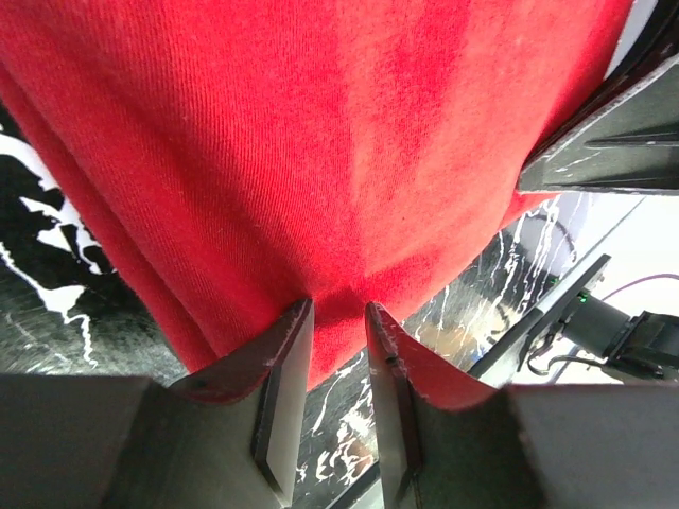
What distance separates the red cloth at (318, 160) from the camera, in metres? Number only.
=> 0.113
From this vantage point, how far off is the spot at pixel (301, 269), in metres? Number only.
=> 0.128
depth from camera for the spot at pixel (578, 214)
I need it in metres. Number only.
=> 0.366
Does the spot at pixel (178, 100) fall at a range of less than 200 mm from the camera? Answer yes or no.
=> Yes
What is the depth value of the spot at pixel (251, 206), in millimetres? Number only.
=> 104
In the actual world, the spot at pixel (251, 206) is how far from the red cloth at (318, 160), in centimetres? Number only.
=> 2.3
